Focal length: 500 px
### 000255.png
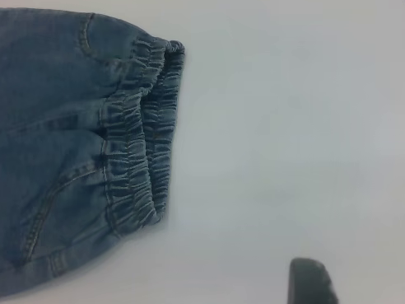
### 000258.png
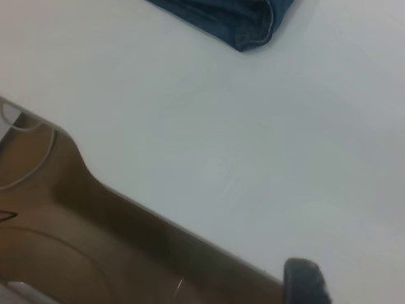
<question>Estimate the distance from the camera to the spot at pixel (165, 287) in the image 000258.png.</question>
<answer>Approximately 109.1 centimetres.</answer>
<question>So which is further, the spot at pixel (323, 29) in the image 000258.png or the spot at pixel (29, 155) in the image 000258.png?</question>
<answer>The spot at pixel (29, 155) in the image 000258.png is farther.</answer>
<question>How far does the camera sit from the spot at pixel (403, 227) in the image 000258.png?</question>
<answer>Its depth is about 38.2 centimetres.</answer>
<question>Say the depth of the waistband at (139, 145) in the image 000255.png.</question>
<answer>Roughly 48.3 centimetres from the viewpoint.</answer>
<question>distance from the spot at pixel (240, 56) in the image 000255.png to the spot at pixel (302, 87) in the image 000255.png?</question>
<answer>Roughly 7.9 centimetres.</answer>
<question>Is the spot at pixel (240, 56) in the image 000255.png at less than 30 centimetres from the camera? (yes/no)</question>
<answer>no</answer>
